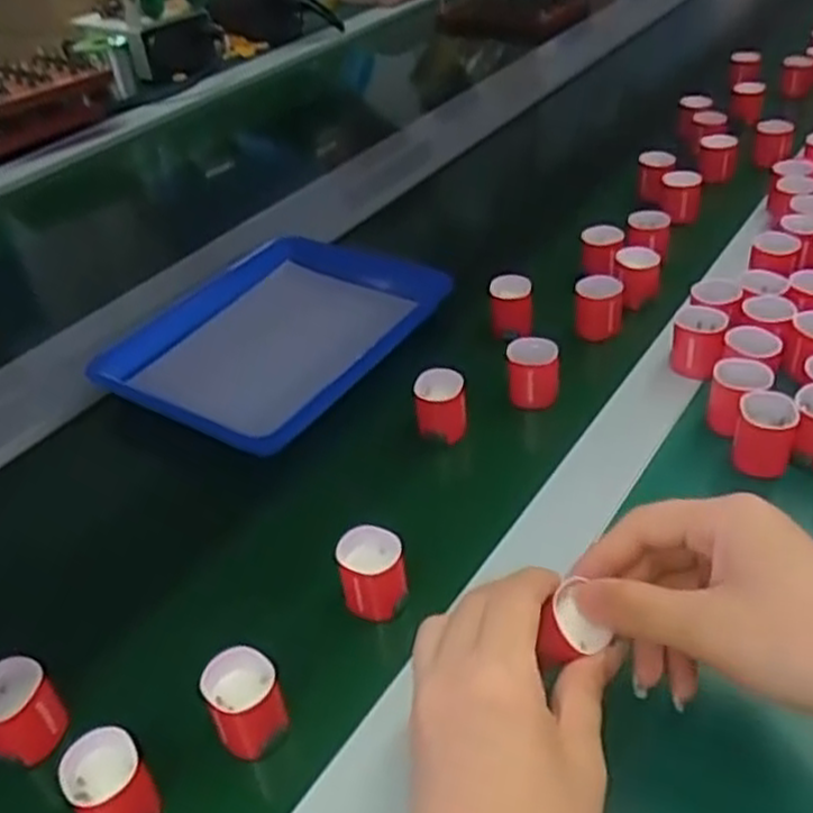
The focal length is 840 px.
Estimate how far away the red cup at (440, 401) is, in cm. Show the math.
Opposite edges: (446, 367), (447, 444)
Actual size ≈ 4.6 cm
Apparent size = √((447 − 446)² + (444 − 367)²) = 77 px
Depth = focal length × actual size / apparent size = 840 × 4.6 / 77 = 50.2 cm
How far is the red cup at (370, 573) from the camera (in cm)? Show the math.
Opposite edges: (372, 524), (372, 622)
Actual size ≈ 4.7 cm
Apparent size = 622 − 524 = 98 px
Depth = focal length × actual size / apparent size = 840 × 4.7 / 98 = 40.3 cm
